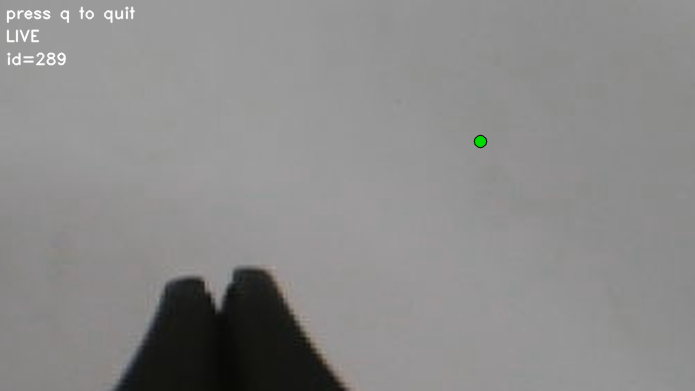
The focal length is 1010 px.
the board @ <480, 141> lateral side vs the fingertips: right
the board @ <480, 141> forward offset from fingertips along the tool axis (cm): 8.4
